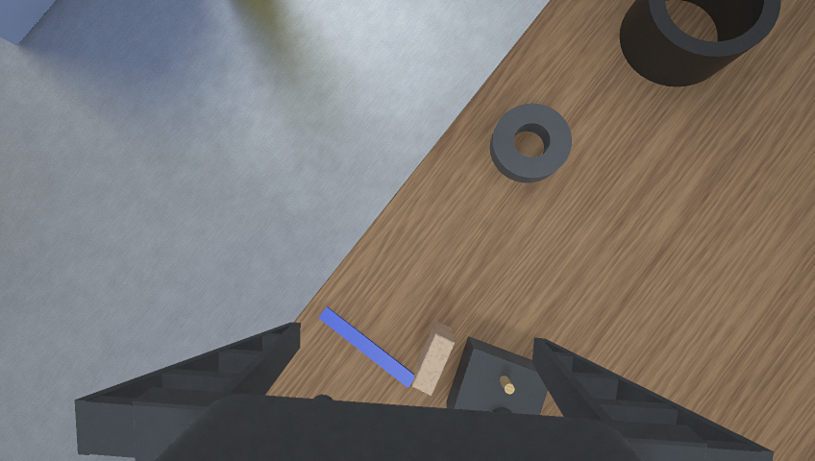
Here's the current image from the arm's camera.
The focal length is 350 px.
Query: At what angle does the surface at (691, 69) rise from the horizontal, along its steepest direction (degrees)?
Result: 90
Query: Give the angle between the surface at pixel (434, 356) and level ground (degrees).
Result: 0
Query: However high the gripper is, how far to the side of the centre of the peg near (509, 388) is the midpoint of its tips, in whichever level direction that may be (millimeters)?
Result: 83
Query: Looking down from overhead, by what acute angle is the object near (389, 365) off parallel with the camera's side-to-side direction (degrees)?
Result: 36
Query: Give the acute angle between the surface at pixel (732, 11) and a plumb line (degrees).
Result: 0
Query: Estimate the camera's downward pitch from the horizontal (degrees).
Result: 82
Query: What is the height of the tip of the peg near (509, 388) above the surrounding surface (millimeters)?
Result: 19
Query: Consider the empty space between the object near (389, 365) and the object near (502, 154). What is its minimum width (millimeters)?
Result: 200
